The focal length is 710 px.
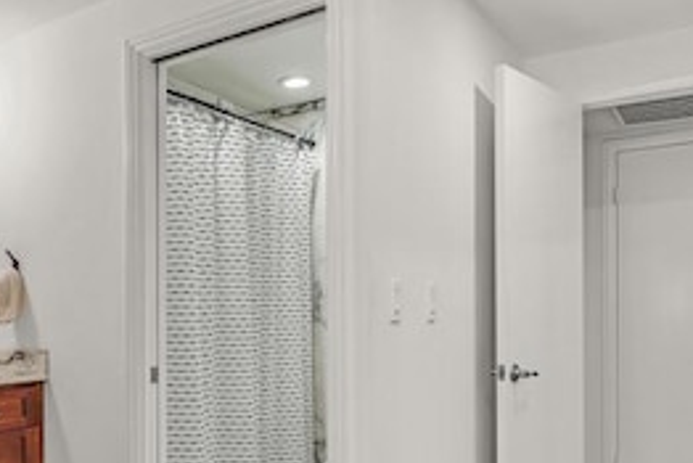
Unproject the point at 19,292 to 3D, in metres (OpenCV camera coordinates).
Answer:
(-1.35, 0.25, 2.68)

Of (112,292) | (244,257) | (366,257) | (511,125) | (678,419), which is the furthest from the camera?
(678,419)

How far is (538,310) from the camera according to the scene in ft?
10.1

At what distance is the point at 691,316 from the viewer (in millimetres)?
4414

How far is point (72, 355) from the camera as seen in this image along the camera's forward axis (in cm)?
256

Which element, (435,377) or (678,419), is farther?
(678,419)

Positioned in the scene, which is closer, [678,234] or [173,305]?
[173,305]

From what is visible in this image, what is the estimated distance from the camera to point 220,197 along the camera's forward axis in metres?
3.44

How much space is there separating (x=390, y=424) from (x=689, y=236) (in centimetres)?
291

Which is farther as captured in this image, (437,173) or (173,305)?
(173,305)

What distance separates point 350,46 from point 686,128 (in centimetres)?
294

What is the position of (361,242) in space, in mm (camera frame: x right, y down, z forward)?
(18, 38, 2068)

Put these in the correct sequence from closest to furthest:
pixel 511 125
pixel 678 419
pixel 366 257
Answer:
pixel 366 257
pixel 511 125
pixel 678 419

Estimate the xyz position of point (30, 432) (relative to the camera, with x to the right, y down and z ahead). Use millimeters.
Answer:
(-1253, 797, 2539)

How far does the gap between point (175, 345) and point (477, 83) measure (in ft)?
5.40

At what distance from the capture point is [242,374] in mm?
3455

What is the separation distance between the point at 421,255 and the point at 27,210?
157 cm

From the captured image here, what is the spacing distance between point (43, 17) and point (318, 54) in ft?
4.16

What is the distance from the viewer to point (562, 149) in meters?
3.37

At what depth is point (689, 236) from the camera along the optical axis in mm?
4458

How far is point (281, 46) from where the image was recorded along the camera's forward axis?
130 inches

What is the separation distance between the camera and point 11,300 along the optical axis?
2.65 meters

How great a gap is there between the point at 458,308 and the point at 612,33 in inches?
58.3
